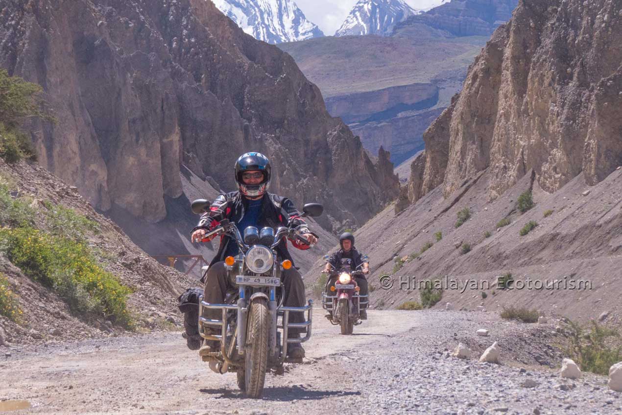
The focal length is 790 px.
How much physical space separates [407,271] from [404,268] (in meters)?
1.32

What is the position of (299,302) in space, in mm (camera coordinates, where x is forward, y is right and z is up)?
(7871, -119, -945)

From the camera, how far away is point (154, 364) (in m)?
9.57

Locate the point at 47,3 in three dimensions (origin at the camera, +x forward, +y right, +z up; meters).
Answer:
(70.38, -23.41, 18.12)

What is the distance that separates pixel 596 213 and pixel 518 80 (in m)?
21.0

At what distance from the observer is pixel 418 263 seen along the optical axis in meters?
49.1

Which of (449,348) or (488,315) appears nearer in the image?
(449,348)

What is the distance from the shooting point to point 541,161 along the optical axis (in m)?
48.2

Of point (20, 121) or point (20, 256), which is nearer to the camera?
point (20, 256)

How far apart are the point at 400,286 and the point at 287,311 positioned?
3938 centimetres

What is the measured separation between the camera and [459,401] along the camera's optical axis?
269 inches

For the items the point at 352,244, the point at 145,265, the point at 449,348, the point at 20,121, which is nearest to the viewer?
the point at 449,348

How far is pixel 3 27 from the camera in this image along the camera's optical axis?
66.6 meters

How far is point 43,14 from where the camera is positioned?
69125mm

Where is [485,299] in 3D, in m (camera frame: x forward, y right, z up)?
(33.62, 7.40, -3.89)

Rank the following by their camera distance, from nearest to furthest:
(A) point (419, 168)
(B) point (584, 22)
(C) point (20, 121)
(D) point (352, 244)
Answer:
(D) point (352, 244), (C) point (20, 121), (B) point (584, 22), (A) point (419, 168)

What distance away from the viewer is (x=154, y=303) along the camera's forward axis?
1944 cm

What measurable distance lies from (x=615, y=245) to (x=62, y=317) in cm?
2334

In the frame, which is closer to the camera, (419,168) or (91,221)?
(91,221)

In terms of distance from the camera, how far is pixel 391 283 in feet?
159

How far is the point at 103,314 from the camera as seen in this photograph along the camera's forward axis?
1559 cm

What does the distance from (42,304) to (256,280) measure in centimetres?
779

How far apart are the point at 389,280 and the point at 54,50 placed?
37.2m
